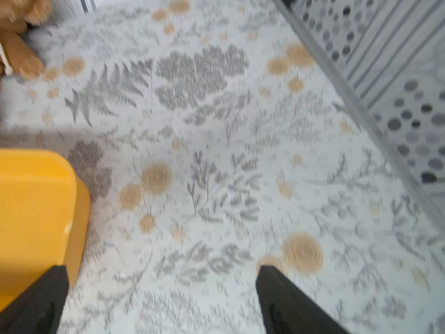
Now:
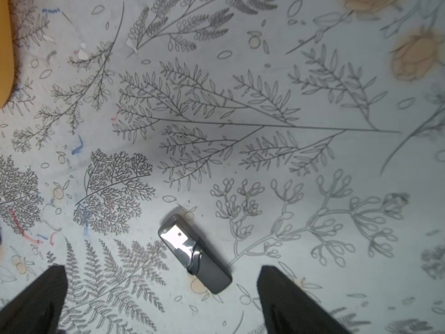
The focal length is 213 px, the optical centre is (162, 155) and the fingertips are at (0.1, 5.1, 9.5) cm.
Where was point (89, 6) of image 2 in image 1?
[132, 248]
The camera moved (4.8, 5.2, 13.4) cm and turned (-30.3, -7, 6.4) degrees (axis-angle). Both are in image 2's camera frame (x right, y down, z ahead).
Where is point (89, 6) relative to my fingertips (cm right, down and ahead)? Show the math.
In image 1: (132, 248)
Lens distortion: small, but non-square pixels can throw off triangulation
Depth: about 13.8 cm
Right of the camera: about -4.7 cm
Down from the camera: about -9.0 cm
From the fingertips = (right, down, depth) - fingertips = (-4.7, -9.0, 13.8) - (0.1, 5.1, 9.5) = (-4.8, -14.1, 4.3) cm
Would closing now pinch that exact spot? no
